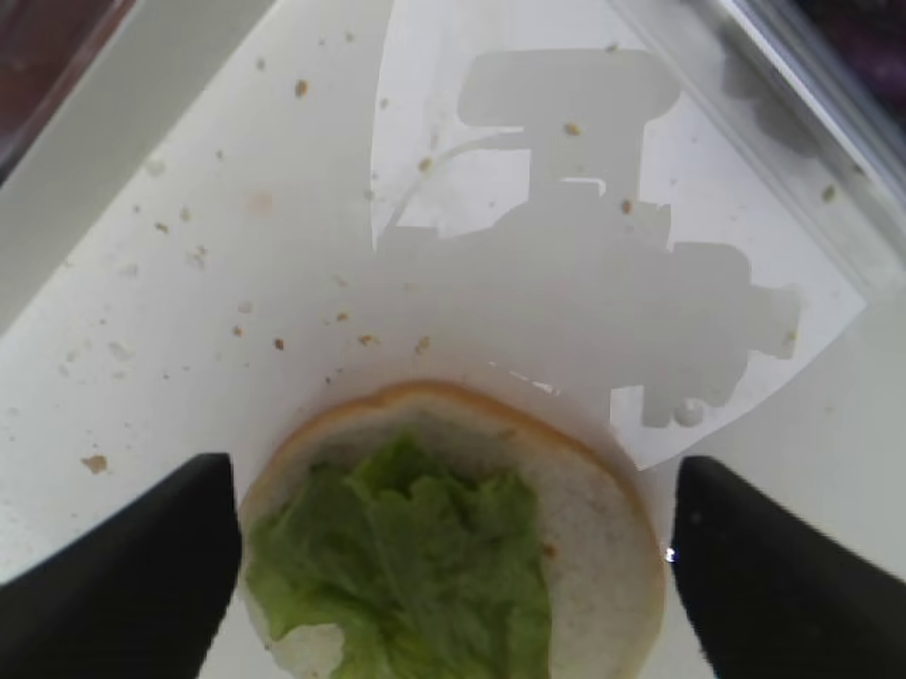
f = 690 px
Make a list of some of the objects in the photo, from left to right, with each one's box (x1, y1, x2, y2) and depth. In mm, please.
clear plastic container: [0, 0, 906, 576]; 137 mm
bread bun slice: [239, 382, 664, 679]; 146 mm
green lettuce leaf: [246, 436, 551, 679]; 130 mm

